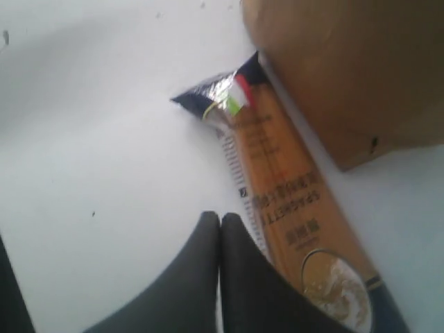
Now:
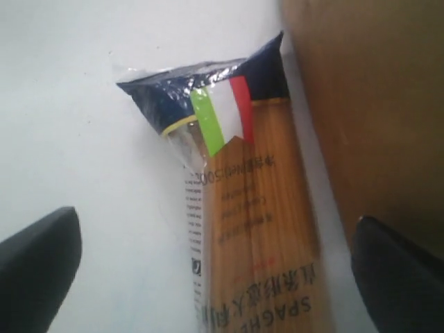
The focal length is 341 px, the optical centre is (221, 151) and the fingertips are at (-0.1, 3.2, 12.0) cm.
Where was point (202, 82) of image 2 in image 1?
[219, 83]
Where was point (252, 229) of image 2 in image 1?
[269, 155]
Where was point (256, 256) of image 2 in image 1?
[275, 170]
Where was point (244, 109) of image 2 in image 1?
[246, 91]
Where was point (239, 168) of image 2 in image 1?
[251, 122]
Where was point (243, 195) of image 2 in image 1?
[258, 136]
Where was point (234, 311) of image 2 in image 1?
[271, 198]
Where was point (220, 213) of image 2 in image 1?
[246, 145]
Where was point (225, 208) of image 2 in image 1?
[249, 142]
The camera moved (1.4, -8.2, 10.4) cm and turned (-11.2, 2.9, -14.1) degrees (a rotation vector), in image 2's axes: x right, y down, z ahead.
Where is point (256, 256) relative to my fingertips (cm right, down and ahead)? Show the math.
Same point in image 1: (275, 170)
Lens distortion: small
Without the rotation = (275, 170) rotated by (11.2, -2.9, 14.1) degrees = (260, 114)
Disparity in y = 114 - 256 = -142 px
Pixels from centre = 114 - 151 = -37 px
Depth = (focal length * move down - pixels from centre * move ahead) / disparity = (341 * (-8.2) - (-37) * 10.4) / (-142) = (-2796.2 - (-384.8)) / (-142) = -2411.4 / (-142) = 17.0 cm
Right of the camera = (x - centre x) * depth / focal length = (256 - 221) * 17.0 / 341 = 1.7 cm
Down from the camera = (y - centre y) * depth / focal length = (256 - 151) * 17.0 / 341 = 5.2 cm
Offset = (right, down, depth) - fingertips = (1.7, 5.2, 17.0) - (-0.1, 3.2, 12.0) = (1.8, 2.0, 5.0) cm
Between the fingers? no
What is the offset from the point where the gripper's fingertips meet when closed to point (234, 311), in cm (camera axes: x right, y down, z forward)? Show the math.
Same point in image 1: (271, 198)
Lens distortion: small
Without the rotation = (271, 198) rotated by (11.2, -2.9, 14.1) degrees = (249, 140)
Disparity in y = 140 - 311 = -171 px
Pixels from centre = 140 - 151 = -11 px
Depth = (focal length * move down - pixels from centre * move ahead) / disparity = (341 * (-8.2) - (-11) * 10.4) / (-171) = (-2796.2 - (-114.4)) / (-171) = -2681.8 / (-171) = 15.7 cm
Right of the camera = (x - centre x) * depth / focal length = (234 - 221) * 15.7 / 341 = 0.6 cm
Down from the camera = (y - centre y) * depth / focal length = (311 - 151) * 15.7 / 341 = 7.4 cm
Offset = (right, down, depth) - fingertips = (0.6, 7.4, 15.7) - (-0.1, 3.2, 12.0) = (0.7, 4.2, 3.7) cm
Between the fingers? no
